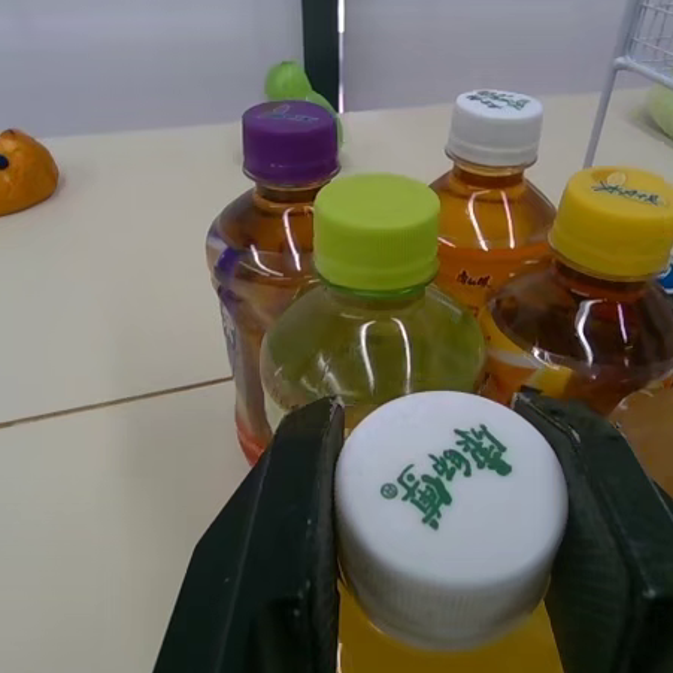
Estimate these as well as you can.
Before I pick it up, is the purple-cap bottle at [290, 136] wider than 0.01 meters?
yes
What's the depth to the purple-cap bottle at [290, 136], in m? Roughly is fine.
The camera is 0.17 meters from the purple-cap bottle at [290, 136].
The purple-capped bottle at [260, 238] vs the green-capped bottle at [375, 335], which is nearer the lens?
The green-capped bottle, by the look of it.
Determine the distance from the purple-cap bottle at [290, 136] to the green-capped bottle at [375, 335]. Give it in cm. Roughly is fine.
They're about 7 centimeters apart.
